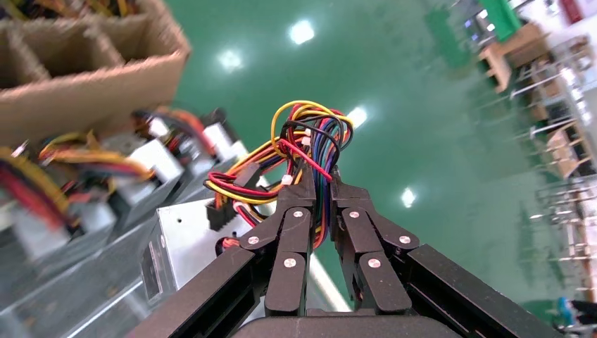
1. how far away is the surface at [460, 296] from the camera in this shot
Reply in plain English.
The depth at the surface at [460, 296] is 7.9 centimeters.
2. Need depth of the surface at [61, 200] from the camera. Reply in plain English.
The camera sees the surface at [61, 200] at a depth of 31.5 centimeters.
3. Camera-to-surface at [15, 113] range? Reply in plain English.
From the look of it, the surface at [15, 113] is 34.0 centimeters from the camera.
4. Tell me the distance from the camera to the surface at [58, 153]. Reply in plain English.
Looking through the camera, the surface at [58, 153] is about 35.4 centimeters away.
